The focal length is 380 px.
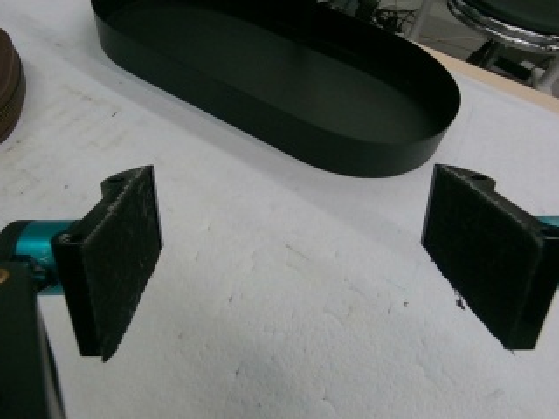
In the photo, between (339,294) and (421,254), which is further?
(421,254)

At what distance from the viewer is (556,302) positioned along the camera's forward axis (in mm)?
209

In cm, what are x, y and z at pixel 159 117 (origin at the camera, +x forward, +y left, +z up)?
(25.0, 8.0, 6.1)

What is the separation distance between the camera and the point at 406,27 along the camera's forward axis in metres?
1.879

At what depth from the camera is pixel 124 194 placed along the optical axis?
0.089m

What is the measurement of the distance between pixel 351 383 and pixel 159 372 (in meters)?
0.081

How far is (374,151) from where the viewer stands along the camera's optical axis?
228mm

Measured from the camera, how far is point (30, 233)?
0.081m

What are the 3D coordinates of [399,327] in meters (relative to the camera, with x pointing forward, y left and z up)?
(0.183, -0.057, -0.056)

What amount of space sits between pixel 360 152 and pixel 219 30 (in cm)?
19.6

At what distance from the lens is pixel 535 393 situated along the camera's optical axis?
17.4cm

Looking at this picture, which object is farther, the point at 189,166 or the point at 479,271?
the point at 189,166

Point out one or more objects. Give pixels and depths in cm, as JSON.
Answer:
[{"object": "tray", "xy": [276, 74], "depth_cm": 30.8}]

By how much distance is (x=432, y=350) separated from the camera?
179mm

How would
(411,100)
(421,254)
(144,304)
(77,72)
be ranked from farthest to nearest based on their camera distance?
(411,100), (77,72), (421,254), (144,304)

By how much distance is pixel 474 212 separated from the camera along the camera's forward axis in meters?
0.091

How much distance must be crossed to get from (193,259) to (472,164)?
0.680ft

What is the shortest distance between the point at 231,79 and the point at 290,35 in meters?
0.093
